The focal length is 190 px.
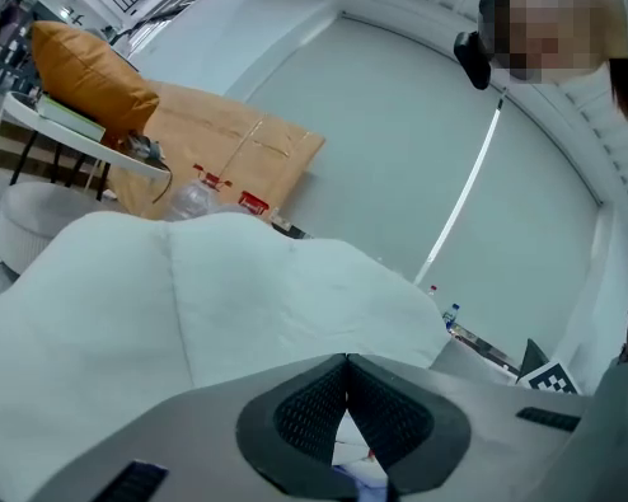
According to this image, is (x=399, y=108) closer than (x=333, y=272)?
No

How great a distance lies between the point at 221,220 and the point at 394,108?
155.0 centimetres

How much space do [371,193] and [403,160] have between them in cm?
35.0

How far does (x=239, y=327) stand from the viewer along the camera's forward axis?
0.31m

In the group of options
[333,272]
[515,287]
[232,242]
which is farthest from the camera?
[515,287]

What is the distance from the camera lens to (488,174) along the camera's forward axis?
1.08m

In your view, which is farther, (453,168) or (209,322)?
(453,168)

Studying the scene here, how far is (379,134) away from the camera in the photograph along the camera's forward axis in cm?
122.8

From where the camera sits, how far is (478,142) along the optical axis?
1.10m

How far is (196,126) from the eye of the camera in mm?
1152

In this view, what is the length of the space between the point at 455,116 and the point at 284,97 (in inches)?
55.23

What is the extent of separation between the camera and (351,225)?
1245 mm

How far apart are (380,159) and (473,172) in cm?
74.4

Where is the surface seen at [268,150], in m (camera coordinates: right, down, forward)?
(-0.274, -0.587, 1.068)

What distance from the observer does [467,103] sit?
1113 mm

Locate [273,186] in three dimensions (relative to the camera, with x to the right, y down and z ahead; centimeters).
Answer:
(-22.5, -35.8, 104.6)

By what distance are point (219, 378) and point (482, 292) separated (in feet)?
5.33

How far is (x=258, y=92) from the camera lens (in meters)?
1.39

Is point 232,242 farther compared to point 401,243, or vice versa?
point 401,243

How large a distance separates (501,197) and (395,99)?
1148 millimetres

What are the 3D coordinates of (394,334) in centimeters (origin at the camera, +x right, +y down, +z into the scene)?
(17.9, 19.1, 38.4)

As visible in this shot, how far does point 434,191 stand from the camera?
116.1 centimetres

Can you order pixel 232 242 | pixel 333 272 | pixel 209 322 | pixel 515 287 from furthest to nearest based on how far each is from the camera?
pixel 515 287 > pixel 333 272 > pixel 232 242 > pixel 209 322
